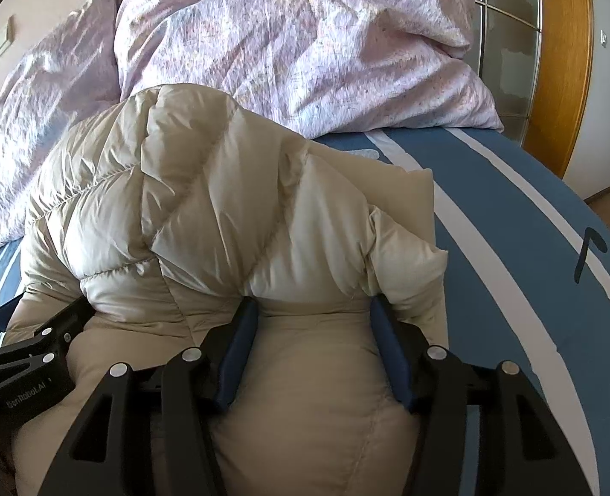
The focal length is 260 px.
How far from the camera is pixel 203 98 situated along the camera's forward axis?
9.7 centimetres

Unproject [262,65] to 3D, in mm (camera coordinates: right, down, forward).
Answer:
(-51, -206, 245)

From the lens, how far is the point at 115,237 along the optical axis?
8.9 cm

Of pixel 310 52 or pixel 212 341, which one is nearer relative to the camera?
pixel 212 341

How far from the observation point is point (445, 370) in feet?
0.211

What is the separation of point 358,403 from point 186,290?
83mm

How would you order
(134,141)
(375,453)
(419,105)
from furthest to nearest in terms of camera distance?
1. (419,105)
2. (134,141)
3. (375,453)

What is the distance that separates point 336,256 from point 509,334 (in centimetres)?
12.1

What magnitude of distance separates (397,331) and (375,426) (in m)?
0.038

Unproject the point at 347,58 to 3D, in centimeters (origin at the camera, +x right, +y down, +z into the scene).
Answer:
(4.4, -20.5, 22.9)

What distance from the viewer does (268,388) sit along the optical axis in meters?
0.091

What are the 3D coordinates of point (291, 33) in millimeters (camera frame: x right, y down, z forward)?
(-18, -237, 221)

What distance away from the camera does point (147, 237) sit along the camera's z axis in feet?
0.300

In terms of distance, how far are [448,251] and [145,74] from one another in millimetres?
402

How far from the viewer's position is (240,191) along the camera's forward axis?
0.096 m

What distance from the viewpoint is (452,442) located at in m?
0.040

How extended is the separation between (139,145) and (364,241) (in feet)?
0.333

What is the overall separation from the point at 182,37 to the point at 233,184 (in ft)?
0.918

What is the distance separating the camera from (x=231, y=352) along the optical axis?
0.082 meters

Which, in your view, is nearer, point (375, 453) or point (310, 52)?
point (375, 453)

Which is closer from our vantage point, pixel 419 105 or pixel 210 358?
pixel 210 358

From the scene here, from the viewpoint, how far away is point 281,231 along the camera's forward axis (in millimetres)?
103

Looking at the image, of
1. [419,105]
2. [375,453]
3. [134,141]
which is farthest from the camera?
[419,105]
